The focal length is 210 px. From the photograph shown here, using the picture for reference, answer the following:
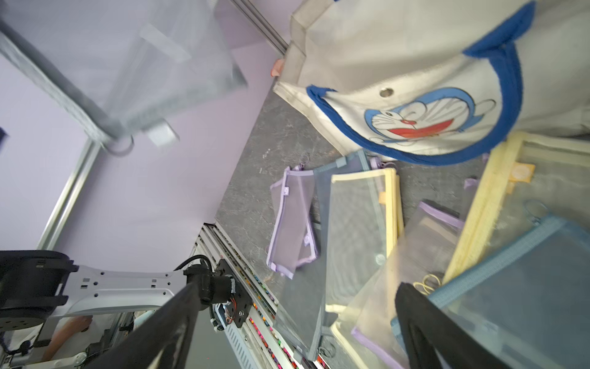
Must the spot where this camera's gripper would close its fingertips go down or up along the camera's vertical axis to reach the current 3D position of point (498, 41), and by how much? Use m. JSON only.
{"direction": "up", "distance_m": 0.132}

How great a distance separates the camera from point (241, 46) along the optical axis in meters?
0.693

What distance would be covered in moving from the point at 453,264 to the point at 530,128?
0.177 m

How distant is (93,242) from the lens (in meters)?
0.624

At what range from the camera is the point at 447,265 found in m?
0.284

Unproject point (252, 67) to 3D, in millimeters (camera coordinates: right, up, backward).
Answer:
(-155, 372, -732)

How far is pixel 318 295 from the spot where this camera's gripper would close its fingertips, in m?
0.350

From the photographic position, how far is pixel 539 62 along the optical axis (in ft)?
0.569

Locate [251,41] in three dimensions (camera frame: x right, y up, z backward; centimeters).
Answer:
(-15.2, 44.2, -70.6)

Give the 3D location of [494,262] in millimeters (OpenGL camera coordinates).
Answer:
(222, -86, -230)

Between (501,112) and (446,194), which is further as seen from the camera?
(446,194)

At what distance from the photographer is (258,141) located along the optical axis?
0.719 meters

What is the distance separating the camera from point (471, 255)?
0.824 feet

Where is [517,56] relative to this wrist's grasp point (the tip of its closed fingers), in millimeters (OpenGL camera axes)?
(148, 127, -42)

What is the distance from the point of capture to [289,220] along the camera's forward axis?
0.507m

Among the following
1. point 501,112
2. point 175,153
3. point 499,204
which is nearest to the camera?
point 501,112

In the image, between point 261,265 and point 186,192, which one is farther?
point 186,192

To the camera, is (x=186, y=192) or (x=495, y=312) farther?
(x=186, y=192)

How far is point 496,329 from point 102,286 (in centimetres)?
57.0

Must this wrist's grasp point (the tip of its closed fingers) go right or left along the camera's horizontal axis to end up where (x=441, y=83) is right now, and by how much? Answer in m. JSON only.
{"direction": "right", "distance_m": 0.128}

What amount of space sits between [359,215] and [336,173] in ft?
0.284

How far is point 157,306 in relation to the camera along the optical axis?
1.398ft

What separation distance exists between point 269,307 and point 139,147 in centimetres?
57.1

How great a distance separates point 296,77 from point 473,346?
0.296 meters

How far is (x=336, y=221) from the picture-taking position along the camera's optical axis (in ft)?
1.267

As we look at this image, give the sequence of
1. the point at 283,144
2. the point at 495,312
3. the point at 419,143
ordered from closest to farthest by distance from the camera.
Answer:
the point at 495,312, the point at 419,143, the point at 283,144

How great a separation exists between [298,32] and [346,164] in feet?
0.712
